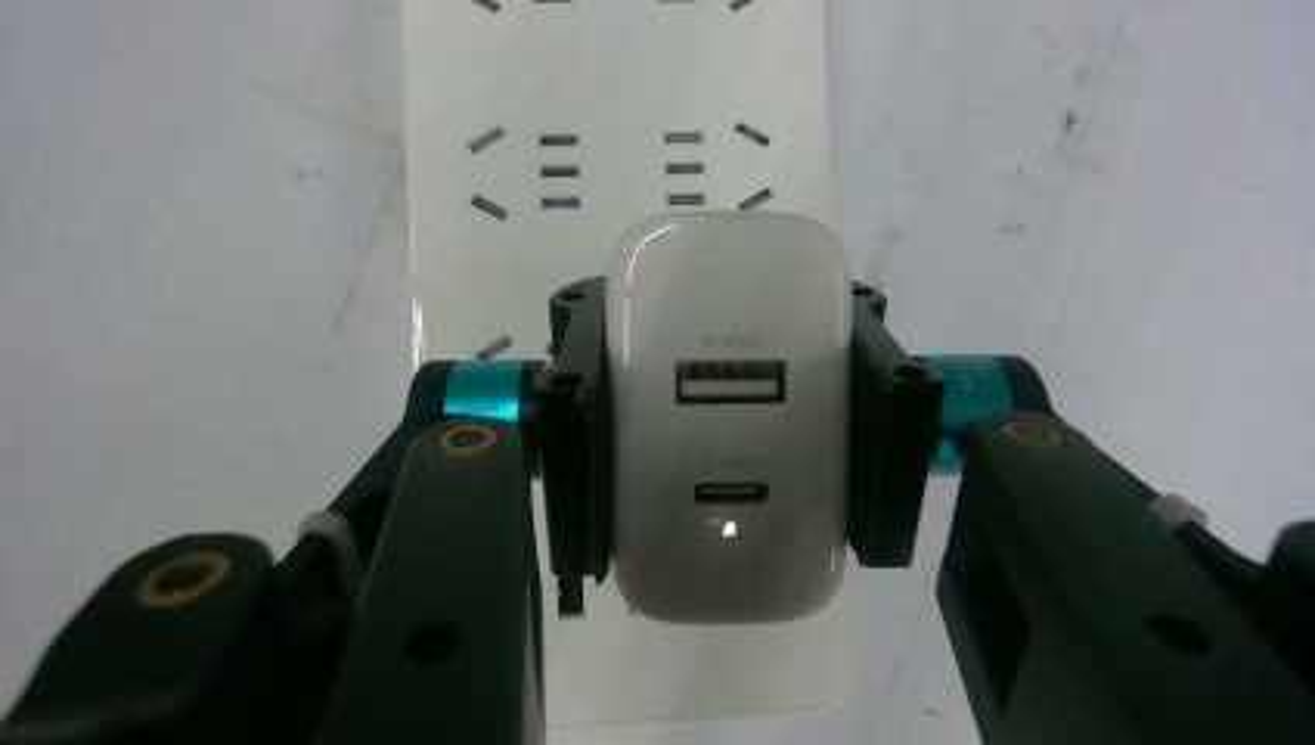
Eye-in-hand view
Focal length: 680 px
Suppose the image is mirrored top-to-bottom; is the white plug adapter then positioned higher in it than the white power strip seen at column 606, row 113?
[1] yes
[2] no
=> 1
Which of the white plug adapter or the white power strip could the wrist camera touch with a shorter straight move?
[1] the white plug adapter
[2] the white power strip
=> 1
